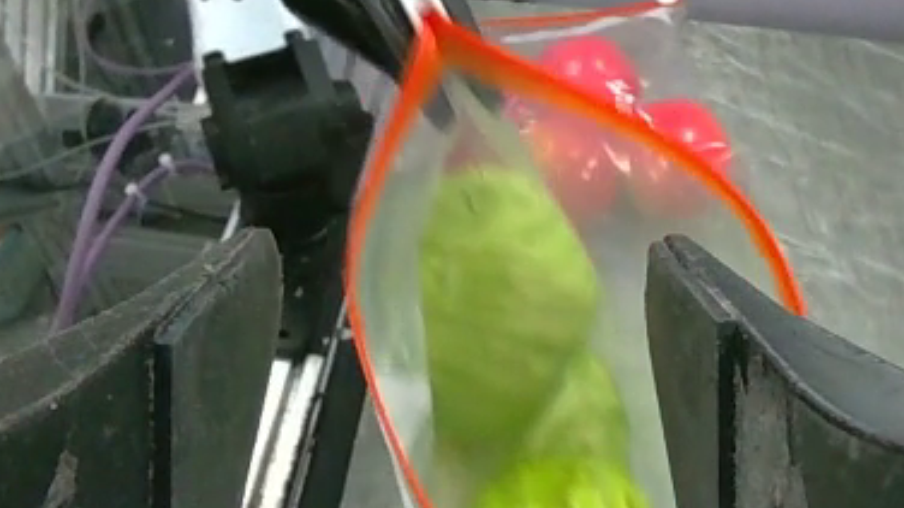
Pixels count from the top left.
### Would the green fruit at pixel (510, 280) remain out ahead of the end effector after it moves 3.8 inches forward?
no

